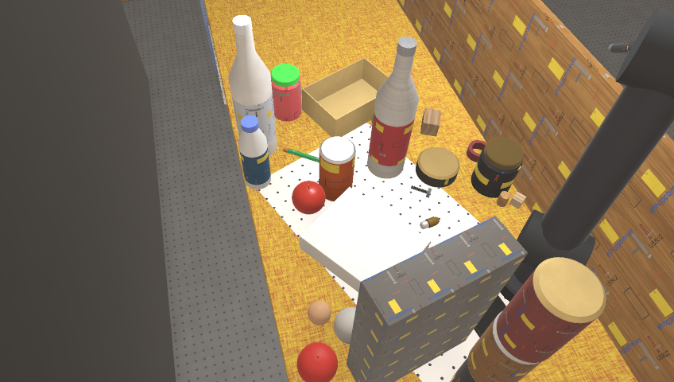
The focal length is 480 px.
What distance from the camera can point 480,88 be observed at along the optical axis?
1396mm

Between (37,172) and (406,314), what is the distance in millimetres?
597

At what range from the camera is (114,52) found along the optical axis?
4.956 feet

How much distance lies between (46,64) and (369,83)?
0.662m

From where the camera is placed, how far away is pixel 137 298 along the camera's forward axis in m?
1.159

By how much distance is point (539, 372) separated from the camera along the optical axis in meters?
0.760

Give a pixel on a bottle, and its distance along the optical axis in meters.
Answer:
[251,83], 0.847 meters

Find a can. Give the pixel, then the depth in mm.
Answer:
(437,167), 958 mm

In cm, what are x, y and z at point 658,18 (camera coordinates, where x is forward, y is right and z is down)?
(52.1, 34.8, -18.6)

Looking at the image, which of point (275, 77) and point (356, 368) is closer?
point (356, 368)

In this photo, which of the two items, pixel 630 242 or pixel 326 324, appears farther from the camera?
pixel 630 242

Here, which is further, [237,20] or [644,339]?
[644,339]

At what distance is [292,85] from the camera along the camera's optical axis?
991 mm

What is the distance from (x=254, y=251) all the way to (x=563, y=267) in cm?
131.7

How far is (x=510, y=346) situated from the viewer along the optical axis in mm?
515

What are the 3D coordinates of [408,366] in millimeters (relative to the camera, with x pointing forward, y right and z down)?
(706, 106, 257)

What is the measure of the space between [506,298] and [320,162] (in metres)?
0.401

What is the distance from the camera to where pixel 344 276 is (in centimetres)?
82.4

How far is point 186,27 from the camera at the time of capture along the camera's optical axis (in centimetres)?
241.3

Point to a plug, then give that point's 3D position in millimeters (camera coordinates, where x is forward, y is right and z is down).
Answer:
[429,223], at (900, 173, 60)
